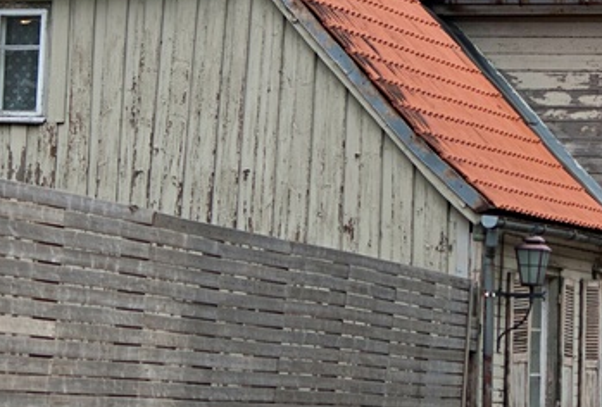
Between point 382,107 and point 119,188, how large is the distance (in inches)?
107

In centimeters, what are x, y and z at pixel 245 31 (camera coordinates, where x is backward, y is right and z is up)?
(-2158, -48, 151)

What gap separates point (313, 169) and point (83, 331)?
303 inches

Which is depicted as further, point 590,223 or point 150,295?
point 590,223

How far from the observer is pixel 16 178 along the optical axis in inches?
883

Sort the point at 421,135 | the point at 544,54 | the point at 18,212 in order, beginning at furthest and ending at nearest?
the point at 544,54, the point at 421,135, the point at 18,212

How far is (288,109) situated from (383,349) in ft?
12.9

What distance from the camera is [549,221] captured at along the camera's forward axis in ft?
70.9

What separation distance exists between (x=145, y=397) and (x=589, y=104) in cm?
1153

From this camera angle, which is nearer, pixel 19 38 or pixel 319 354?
pixel 319 354

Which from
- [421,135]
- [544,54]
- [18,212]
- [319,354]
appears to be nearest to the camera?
[18,212]

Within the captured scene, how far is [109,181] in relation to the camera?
22.1m

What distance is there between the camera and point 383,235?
20.8 m

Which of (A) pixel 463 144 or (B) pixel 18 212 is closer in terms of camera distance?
(B) pixel 18 212

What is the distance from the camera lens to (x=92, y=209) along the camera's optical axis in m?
13.7

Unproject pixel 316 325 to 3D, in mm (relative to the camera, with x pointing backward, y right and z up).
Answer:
(-16649, 106, -821)

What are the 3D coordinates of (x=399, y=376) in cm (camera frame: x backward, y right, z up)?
(-1835, 73, -129)

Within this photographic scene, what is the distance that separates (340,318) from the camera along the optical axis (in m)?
17.0

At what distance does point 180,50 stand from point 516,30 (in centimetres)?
483

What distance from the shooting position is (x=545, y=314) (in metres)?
22.7

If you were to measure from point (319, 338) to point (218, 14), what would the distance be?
5.67 meters

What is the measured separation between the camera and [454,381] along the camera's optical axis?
19663 millimetres

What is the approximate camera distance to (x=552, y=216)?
2176 centimetres
